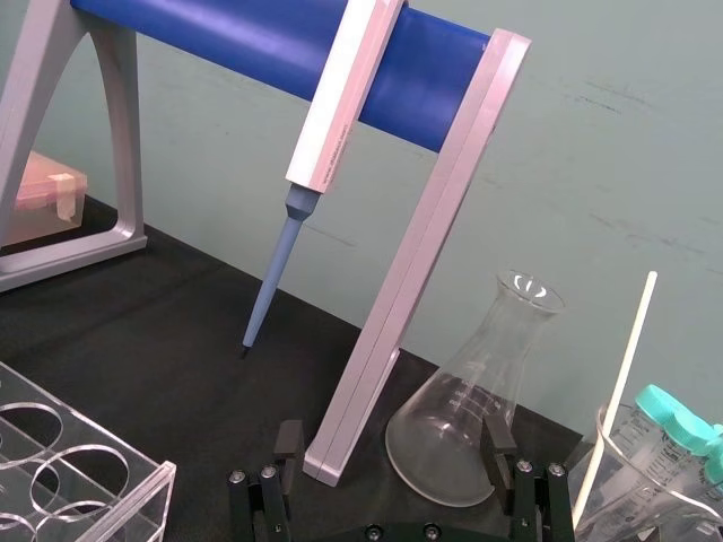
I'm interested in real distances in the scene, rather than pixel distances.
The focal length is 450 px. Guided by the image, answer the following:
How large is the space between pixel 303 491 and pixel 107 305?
221 mm

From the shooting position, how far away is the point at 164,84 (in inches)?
28.84

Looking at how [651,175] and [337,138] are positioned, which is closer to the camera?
[337,138]

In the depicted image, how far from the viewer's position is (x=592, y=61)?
0.53 metres

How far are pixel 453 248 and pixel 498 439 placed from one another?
0.52 meters

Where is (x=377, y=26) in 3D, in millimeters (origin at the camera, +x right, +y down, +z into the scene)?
(6, -127, 223)

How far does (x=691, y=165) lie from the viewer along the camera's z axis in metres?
0.54

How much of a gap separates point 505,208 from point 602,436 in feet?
1.36

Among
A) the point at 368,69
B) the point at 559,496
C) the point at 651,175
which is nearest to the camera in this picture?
the point at 559,496

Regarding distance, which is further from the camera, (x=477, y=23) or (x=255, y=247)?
(x=255, y=247)

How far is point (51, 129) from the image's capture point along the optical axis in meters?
0.84

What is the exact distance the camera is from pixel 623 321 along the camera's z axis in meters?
0.62

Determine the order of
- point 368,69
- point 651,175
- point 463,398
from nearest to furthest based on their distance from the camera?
point 368,69
point 463,398
point 651,175

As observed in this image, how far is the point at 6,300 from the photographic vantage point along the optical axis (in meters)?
0.32

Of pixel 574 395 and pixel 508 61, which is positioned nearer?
pixel 508 61

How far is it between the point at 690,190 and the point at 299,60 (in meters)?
0.53

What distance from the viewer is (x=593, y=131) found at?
0.56 metres

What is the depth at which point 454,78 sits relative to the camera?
24.1cm

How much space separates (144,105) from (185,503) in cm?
72.4

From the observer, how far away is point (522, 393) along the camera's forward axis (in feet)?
2.31

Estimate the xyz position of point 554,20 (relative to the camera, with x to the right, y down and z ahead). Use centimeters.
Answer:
(22.7, -31.1, 53.3)

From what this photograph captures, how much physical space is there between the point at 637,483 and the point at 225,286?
1.193ft

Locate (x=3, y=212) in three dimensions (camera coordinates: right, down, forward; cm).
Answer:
(-24.5, -4.4, 29.8)
